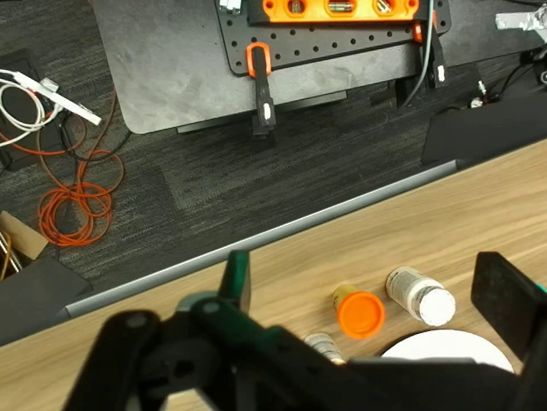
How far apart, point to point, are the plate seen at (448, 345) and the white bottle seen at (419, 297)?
Approx. 11.4 cm
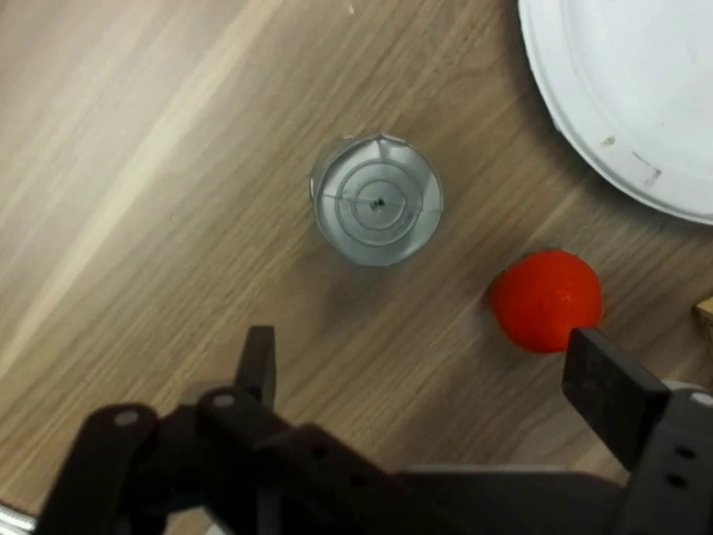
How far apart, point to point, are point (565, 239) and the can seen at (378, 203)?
Approx. 12.0 cm
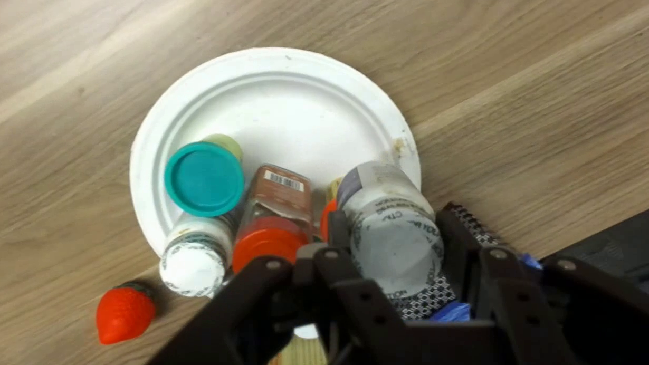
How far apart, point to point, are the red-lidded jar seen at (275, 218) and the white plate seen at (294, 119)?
Approx. 9.9 cm
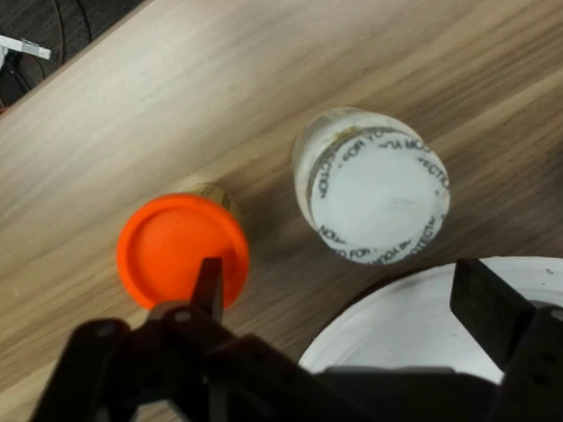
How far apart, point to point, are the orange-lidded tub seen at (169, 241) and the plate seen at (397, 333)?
Approx. 13.2 cm
